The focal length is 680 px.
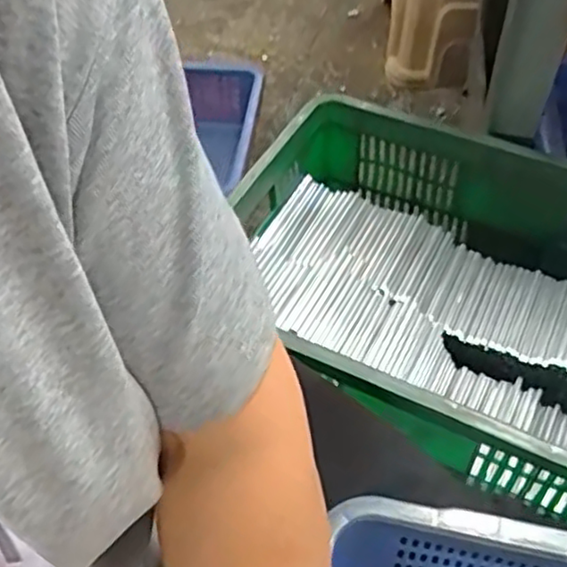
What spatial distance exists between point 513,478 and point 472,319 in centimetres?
25.9

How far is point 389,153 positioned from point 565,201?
25.5 cm

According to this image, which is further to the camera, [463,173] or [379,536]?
[463,173]

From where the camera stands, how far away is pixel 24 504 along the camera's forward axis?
7.39 inches

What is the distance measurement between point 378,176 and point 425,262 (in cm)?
17.7

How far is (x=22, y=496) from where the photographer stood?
0.187 metres

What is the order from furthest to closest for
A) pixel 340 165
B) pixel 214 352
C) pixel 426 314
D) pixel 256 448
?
1. pixel 340 165
2. pixel 426 314
3. pixel 256 448
4. pixel 214 352

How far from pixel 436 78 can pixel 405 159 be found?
1.819 feet

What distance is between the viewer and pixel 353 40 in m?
1.611

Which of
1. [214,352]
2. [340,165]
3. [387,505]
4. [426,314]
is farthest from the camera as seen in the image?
[340,165]

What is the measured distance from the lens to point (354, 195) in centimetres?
99.4

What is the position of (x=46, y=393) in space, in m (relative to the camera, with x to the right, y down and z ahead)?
(-0.063, 0.030, 0.182)

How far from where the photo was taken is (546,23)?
3.153 ft

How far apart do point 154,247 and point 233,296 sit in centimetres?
3.9

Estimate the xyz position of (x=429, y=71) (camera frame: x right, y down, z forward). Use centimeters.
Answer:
(31.3, -44.8, 149.1)

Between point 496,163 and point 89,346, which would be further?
point 496,163

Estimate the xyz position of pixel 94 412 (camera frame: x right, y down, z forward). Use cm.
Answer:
(-5.5, 3.8, 19.7)

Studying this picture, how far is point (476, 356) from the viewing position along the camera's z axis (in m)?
0.891

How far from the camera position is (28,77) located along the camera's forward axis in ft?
0.556

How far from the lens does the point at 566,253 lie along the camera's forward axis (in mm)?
963

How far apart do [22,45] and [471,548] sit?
1.357 feet

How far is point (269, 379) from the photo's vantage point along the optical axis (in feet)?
0.868

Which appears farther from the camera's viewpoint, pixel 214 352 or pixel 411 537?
pixel 411 537
